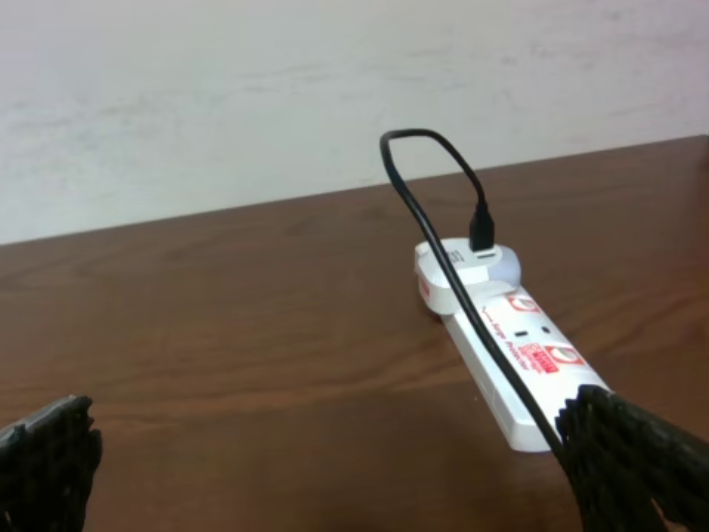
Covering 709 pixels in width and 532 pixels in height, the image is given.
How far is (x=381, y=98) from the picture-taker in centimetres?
57.6

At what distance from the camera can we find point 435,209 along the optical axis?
1.791ft

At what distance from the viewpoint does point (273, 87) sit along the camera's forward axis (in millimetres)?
549

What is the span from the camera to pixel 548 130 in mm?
632

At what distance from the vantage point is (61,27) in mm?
481

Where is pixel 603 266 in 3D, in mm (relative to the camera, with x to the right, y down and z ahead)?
(212, 1, 427)

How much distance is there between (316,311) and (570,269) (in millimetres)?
221

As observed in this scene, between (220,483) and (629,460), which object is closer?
(629,460)

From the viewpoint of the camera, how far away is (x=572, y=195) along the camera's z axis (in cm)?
54.5

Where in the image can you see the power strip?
[520,355]

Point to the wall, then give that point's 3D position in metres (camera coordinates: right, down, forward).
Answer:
[144,102], at (-0.243, -0.188, 0.532)

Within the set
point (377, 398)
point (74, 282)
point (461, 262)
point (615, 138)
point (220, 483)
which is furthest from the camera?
point (615, 138)

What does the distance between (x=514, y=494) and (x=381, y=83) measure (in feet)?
1.506

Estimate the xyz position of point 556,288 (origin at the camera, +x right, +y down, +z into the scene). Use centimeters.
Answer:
(16.4, 1.9, 40.6)

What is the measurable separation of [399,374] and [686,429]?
0.165 metres

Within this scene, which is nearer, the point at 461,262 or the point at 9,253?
the point at 461,262

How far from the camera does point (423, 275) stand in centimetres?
36.3

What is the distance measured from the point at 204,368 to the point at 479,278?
21.3cm

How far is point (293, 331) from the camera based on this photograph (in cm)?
38.7
